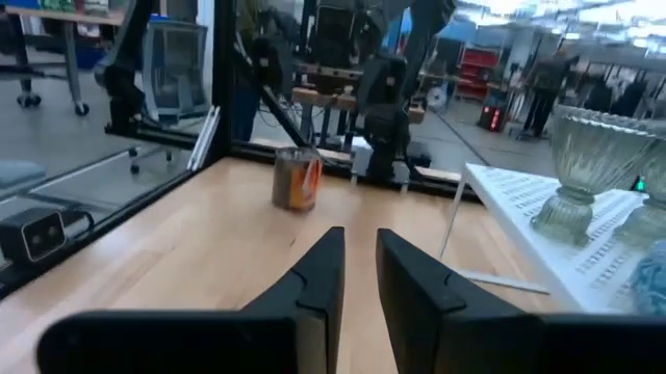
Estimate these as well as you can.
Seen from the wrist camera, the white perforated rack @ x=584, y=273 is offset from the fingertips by 14.4 centimeters right.
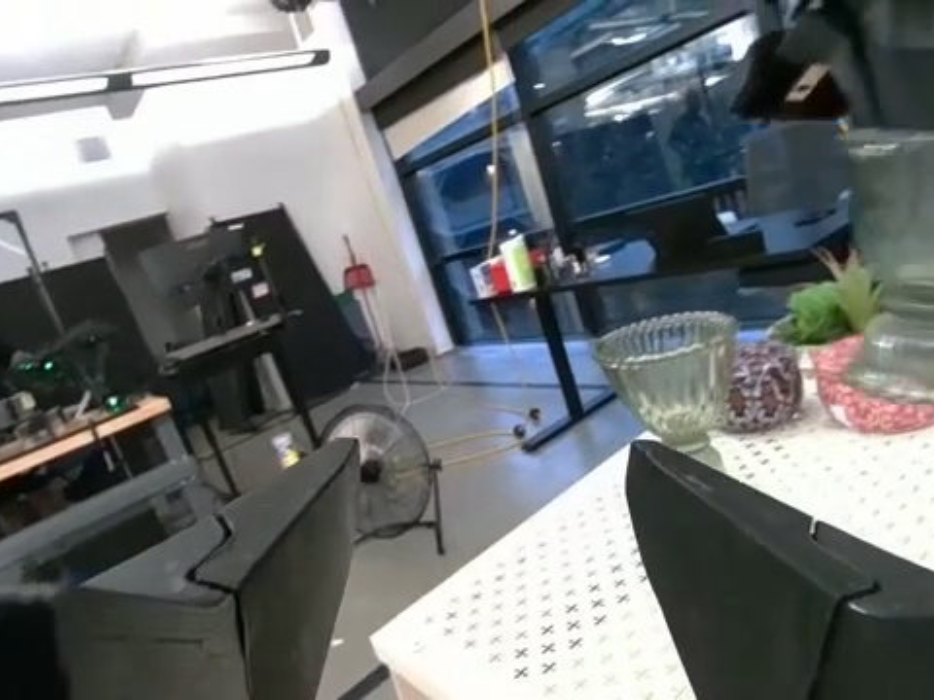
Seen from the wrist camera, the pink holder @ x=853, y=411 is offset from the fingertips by 20.7 centimeters right.
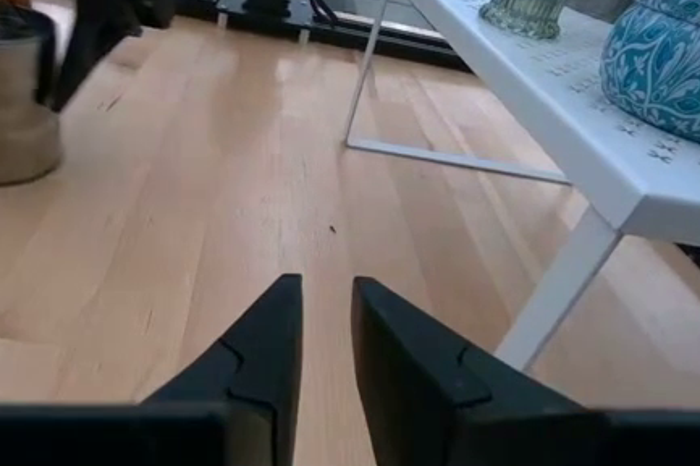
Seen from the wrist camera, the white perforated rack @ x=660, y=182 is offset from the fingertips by 8.4 centimeters right.
